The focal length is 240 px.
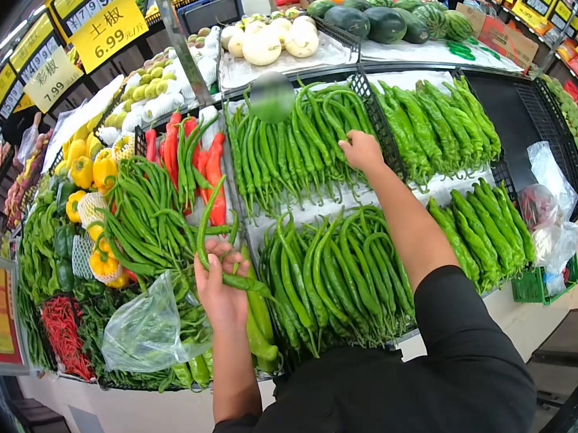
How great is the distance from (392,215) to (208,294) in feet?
1.035

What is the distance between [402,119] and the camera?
1.724 feet

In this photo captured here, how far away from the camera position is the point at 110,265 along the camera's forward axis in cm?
46.9

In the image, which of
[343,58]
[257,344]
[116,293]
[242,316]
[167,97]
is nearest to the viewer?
[242,316]

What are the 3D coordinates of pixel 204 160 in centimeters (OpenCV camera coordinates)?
(-22.2, -14.5, 58.6)

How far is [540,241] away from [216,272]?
953mm

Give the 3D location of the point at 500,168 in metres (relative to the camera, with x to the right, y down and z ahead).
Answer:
(0.672, -0.163, 0.532)

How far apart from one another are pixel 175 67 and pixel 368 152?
0.799 metres

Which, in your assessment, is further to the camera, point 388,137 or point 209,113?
point 209,113

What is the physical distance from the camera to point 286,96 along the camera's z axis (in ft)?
1.999

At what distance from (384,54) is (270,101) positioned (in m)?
0.594

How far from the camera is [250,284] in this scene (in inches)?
14.61

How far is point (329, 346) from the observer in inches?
17.08

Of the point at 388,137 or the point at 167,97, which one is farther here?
the point at 167,97

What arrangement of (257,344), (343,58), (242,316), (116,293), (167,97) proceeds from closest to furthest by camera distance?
(242,316) → (257,344) → (116,293) → (167,97) → (343,58)

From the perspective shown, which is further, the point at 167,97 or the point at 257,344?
the point at 167,97

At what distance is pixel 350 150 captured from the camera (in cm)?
49.0

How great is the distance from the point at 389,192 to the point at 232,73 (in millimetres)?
782

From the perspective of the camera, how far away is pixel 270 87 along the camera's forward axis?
0.609 meters

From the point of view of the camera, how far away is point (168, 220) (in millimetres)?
534

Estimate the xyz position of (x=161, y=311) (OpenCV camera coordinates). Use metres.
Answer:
(-0.249, 0.178, 0.387)

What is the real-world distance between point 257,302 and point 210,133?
0.468 meters

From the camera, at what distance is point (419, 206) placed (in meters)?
0.346
